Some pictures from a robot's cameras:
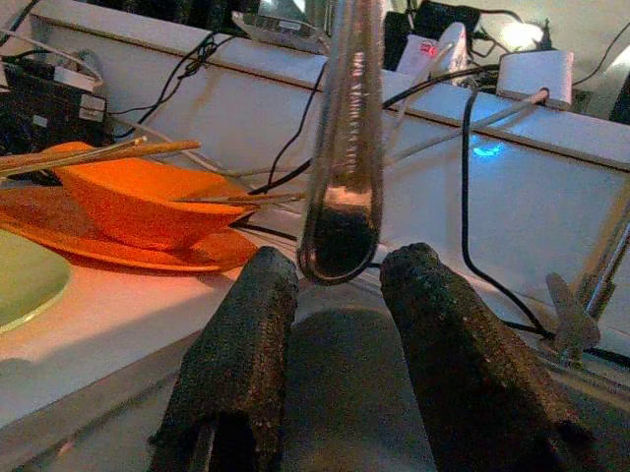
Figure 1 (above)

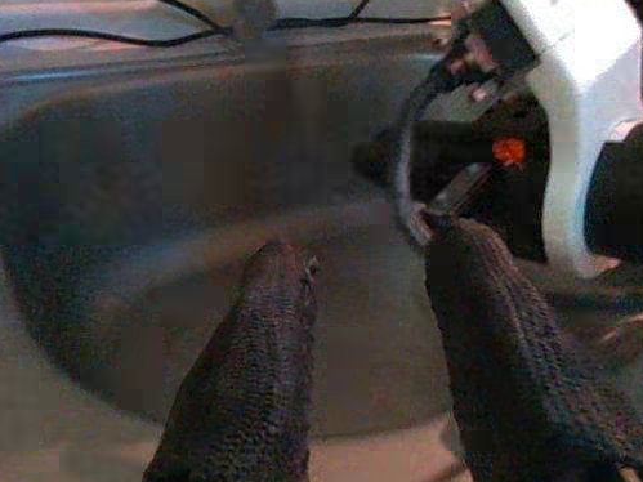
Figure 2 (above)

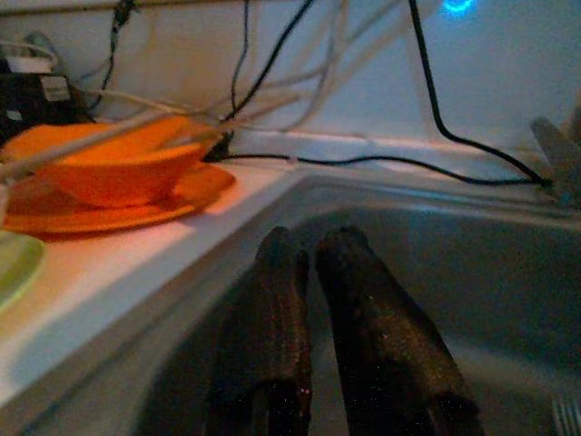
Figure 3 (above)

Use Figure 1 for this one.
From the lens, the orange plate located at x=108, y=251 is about 30.2cm away.
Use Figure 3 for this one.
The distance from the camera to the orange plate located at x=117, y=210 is 32.0cm.
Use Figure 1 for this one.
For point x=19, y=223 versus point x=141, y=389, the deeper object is point x=19, y=223.
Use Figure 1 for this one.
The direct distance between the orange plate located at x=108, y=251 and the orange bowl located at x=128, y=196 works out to 5.3cm.
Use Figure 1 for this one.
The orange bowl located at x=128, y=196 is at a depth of 27.9cm.
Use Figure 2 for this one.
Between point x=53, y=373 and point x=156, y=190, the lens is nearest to point x=53, y=373.
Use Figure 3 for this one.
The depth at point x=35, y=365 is 16.5cm.
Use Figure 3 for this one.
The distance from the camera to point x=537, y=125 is 30.6cm.
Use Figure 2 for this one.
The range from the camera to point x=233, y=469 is 5.7cm.
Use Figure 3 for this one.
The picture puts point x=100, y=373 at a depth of 16.0cm.
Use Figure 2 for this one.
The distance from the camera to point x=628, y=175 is 15.9cm.
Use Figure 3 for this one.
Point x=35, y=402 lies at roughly 14.5cm from the camera.
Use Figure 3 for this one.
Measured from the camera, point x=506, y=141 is 38.8cm away.
